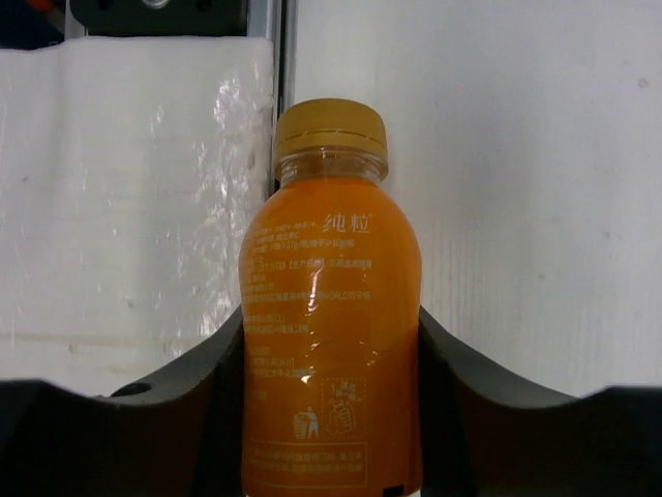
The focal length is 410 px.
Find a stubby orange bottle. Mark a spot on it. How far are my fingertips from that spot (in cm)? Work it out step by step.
Where the fingertips would meet: at (335, 304), depth ≈ 14.9 cm
Stubby orange bottle: at (331, 300), depth ≈ 9.9 cm
Ahead = object depth − fingertip depth = 9.9 − 14.9 = -5.0 cm
Right of the fingertips ≈ -0.1 cm
Down from the fingertips ≈ -0.7 cm
Straight-line distance = √(ahead² + right² + down²) = √((-5.0)² + (-0.1)² + (-0.7)²) = 5.0 cm
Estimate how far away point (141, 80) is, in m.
0.168
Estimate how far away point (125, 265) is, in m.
0.168
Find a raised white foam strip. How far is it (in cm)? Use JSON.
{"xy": [136, 198], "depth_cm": 16.8}
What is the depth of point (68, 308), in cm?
16.9
